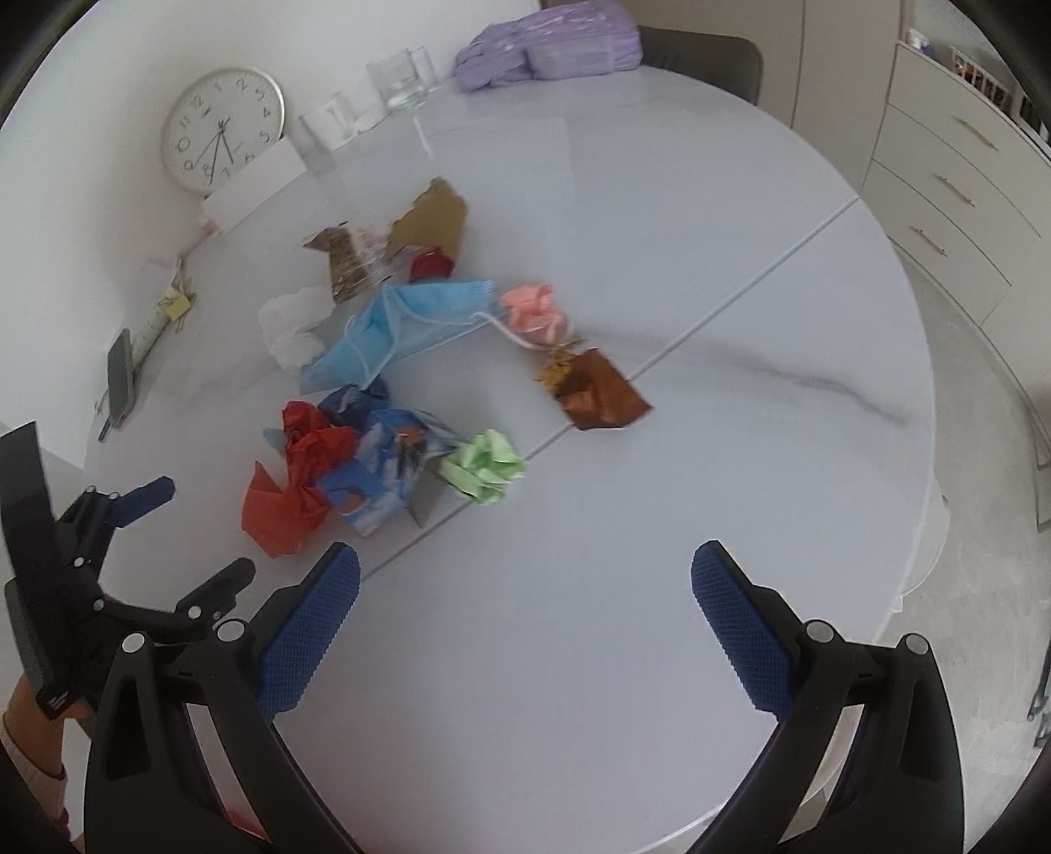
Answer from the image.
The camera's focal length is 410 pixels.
Can you tell me whether the crumpled green paper ball or the round white table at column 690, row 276 is closer to the camera? the crumpled green paper ball
Can you tell me whether the pale blue face mask or the brown foil wrapper is closer to the camera? the brown foil wrapper
width of the crumpled green paper ball (millimetres)? A rough figure will do. around 39 mm
